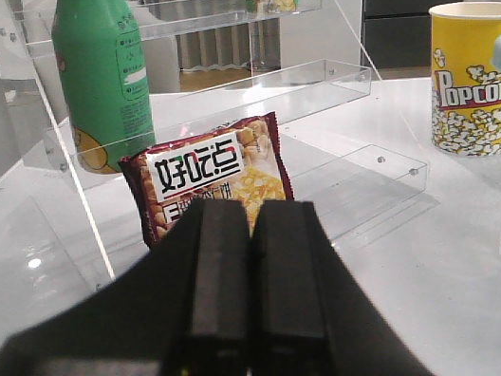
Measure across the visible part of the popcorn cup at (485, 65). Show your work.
Actual size ≈ 19.5 cm
Opposite edges: (485, 2), (485, 155)
Size in the image = 155 - 2 = 153 px
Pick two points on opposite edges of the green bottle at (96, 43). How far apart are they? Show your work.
Actual size ≈ 6.4 cm
Opposite edges: (55, 52), (139, 34)
Size in the image = √((139 - 55)² + (52 - 34)²) = 86 px
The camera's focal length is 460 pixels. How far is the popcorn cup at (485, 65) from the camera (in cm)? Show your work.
Distance = focal length · actual size / size in the image = 460 · 19.5 / 153 = 58.6 cm
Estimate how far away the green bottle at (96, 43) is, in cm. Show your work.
Distance = focal length · actual size / size in the image = 460 · 6.4 / 86 = 34.2 cm
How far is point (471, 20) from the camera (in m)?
0.517
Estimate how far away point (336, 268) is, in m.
0.087
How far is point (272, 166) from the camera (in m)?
0.407
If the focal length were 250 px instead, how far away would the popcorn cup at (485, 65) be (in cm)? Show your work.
Distance = focal length · actual size / size in the image = 250 · 19.5 / 153 = 31.9 cm
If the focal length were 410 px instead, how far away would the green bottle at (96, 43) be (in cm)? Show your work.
Distance = focal length · actual size / size in the image = 410 · 6.4 / 86 = 30.5 cm
